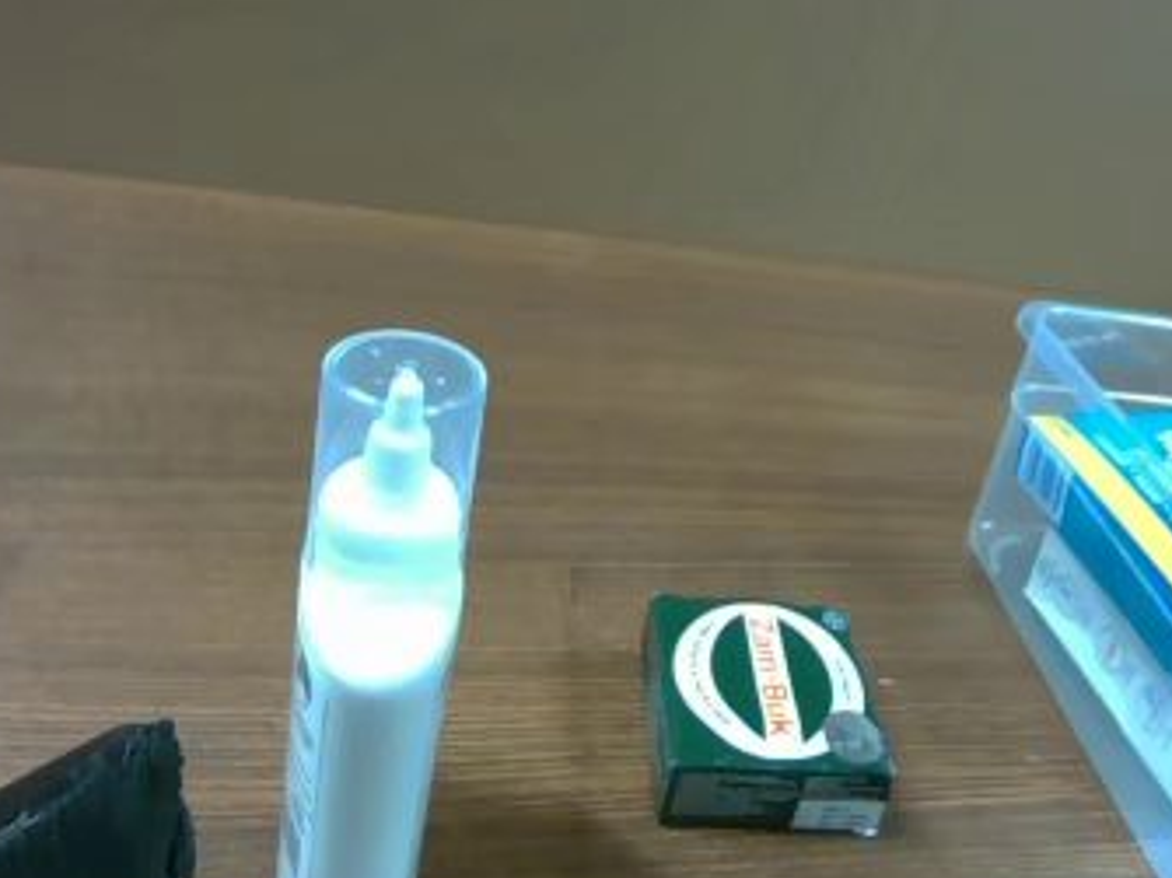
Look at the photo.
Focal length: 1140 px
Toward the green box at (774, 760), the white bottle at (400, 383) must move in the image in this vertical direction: down.
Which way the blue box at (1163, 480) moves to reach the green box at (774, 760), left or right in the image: left.
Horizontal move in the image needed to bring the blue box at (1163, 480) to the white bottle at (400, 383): left.
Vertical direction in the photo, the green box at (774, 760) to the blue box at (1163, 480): up.
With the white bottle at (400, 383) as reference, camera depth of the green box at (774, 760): farther.
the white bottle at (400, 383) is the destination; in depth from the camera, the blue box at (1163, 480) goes closer
